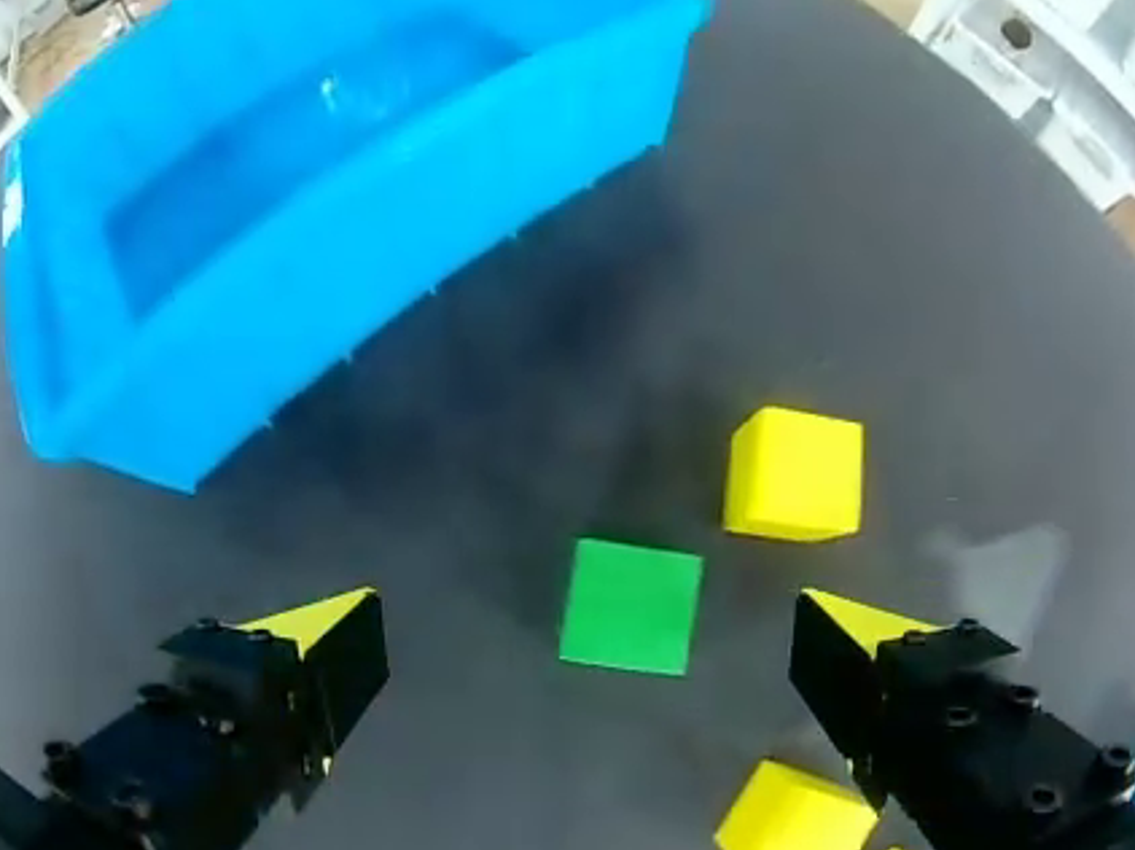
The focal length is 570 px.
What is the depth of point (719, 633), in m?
0.147
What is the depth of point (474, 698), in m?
0.137
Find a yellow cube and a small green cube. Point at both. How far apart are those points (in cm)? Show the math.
Yellow cube: at (792, 835), depth: about 10.2 cm
Small green cube: at (630, 595), depth: about 12.3 cm
Difference in the image plane: about 7.2 cm
Depth difference = 12.3 - 10.2 = 2.1 cm
Distance = sqrt(difference in the image plane^2 + depth difference^2) = sqrt(7.2^2 + 2.1^2) = 7.5 cm
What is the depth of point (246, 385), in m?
0.135
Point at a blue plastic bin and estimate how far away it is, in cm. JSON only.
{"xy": [361, 103], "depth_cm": 20.2}
